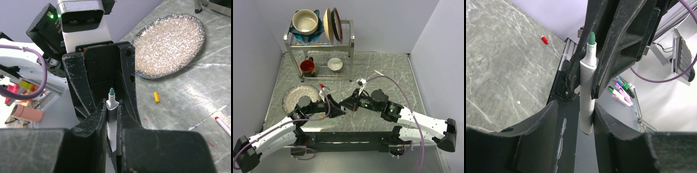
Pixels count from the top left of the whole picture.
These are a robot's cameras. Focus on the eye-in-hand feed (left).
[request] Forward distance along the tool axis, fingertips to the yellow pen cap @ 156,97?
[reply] 16.9 centimeters from the fingertips.
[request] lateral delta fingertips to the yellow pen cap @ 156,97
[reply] It's 12.1 centimeters to the right.
